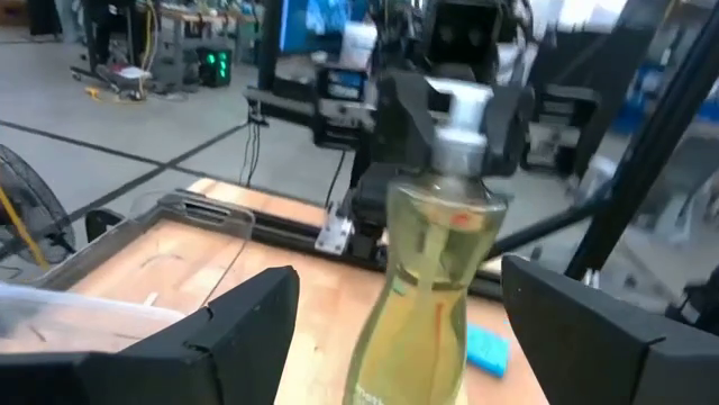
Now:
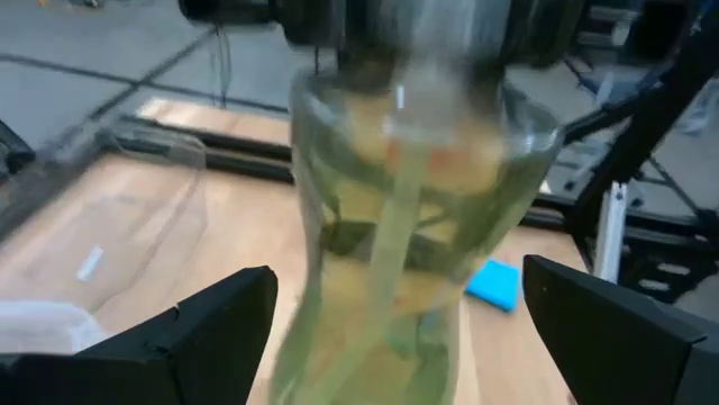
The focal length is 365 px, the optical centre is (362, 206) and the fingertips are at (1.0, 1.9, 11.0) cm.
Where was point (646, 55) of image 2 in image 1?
[565, 171]
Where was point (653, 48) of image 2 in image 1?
[566, 168]
